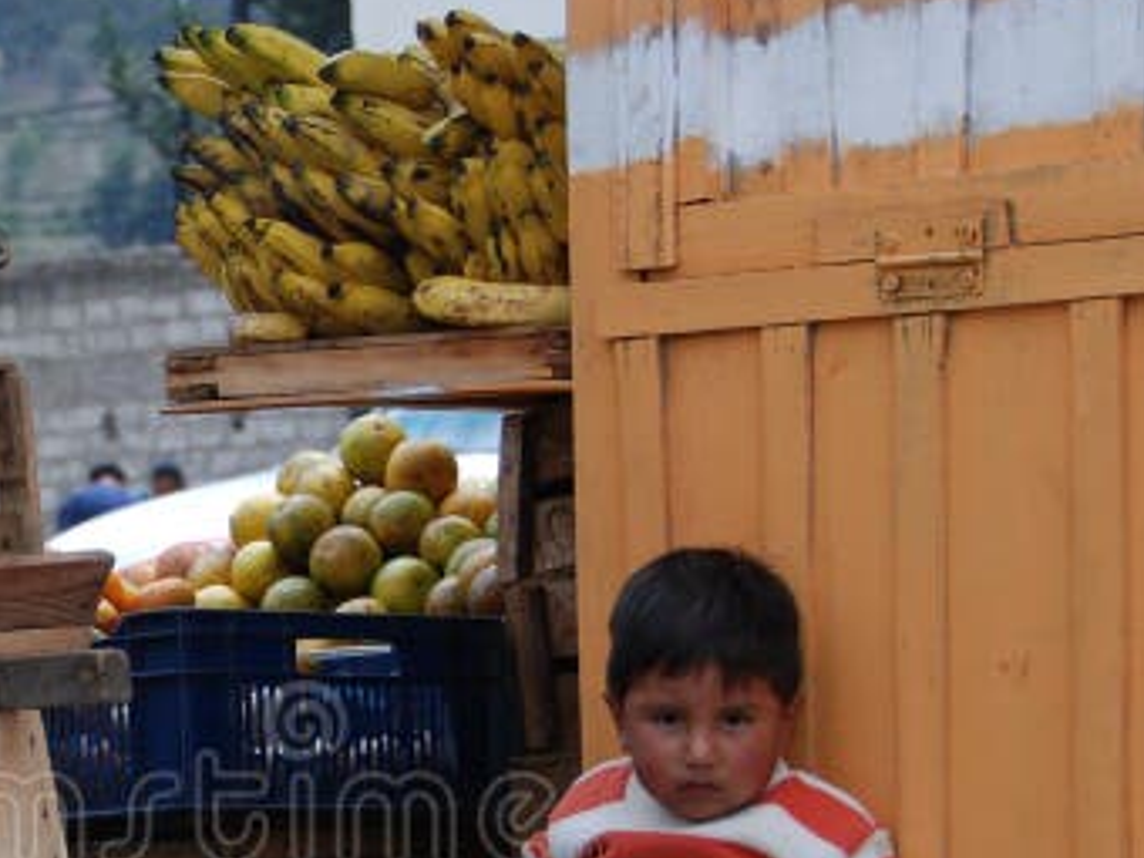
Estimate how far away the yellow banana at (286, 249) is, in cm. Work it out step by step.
Opposite edges: (248, 238), (331, 258)
Real size ≈ 14.0 cm
Size in pixels = √((331 − 248)² + (258 − 238)²) = 85 px
Focal length ≈ 3240 px
Depth = focal length × real size ÷ size in pixels = 3240 × 14.0 ÷ 85 = 533.6 cm
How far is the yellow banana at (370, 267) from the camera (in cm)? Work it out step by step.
Opposite edges: (330, 260), (411, 280)
Real size ≈ 13.9 cm
Size in pixels = √((411 − 330)² + (280 − 260)²) = 83 px
Depth = focal length × real size ÷ size in pixels = 3240 × 13.9 ÷ 83 = 542.6 cm
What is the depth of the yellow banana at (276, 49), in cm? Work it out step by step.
Opposite edges: (226, 32), (321, 74)
Real size ≈ 18.8 cm
Size in pixels = √((321 − 226)² + (74 − 32)²) = 104 px
Depth = focal length × real size ÷ size in pixels = 3240 × 18.8 ÷ 104 = 585.7 cm
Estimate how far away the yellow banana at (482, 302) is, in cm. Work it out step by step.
Opposite edges: (412, 298), (570, 311)
Real size ≈ 24.2 cm
Size in pixels = √((570 − 412)² + (311 − 298)²) = 159 px
Depth = focal length × real size ÷ size in pixels = 3240 × 24.2 ÷ 159 = 493.1 cm
